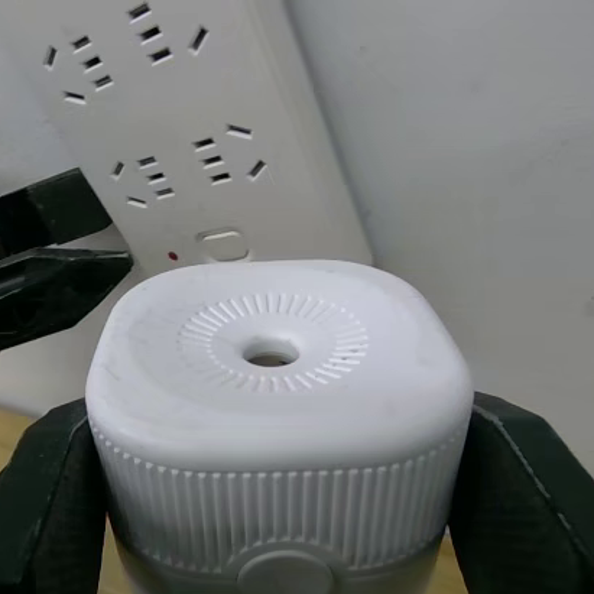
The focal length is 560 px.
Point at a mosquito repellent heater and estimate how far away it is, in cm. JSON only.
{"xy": [279, 396], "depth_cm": 7.6}
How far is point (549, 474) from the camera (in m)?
0.068
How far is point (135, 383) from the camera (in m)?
0.079
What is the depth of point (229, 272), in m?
0.111
